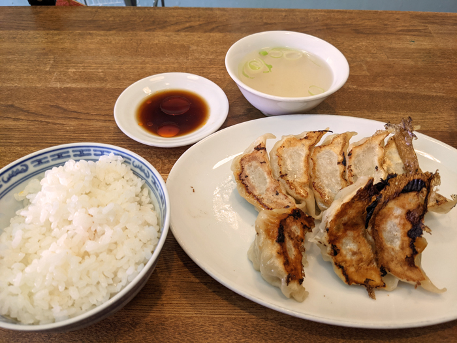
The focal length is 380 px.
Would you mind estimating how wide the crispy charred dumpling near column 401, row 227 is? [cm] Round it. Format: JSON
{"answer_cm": 4}
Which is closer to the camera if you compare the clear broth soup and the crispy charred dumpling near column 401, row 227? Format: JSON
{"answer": "crispy charred dumpling"}
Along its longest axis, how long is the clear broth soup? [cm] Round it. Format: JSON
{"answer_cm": 9}
